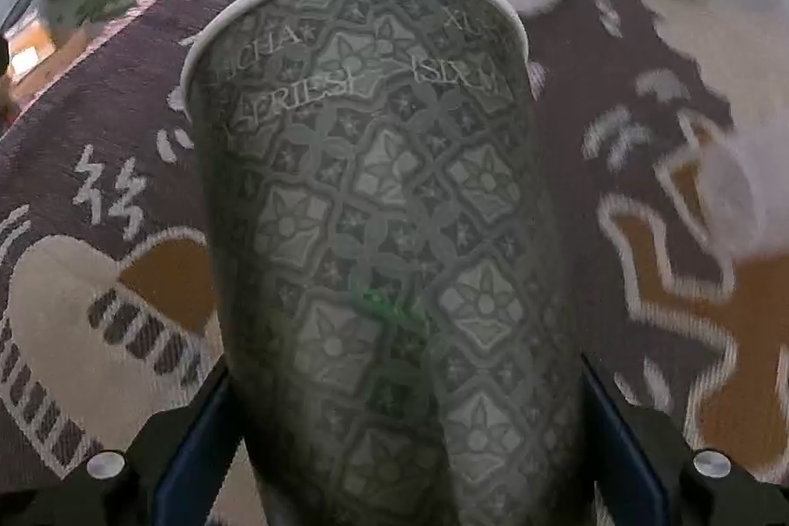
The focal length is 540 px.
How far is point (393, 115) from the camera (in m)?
0.084
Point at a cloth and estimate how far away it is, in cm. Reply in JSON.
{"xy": [65, 266], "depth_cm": 25.4}
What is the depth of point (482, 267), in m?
0.081
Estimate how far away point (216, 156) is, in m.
0.093
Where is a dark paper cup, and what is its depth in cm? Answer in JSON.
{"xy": [389, 263], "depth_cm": 7.8}
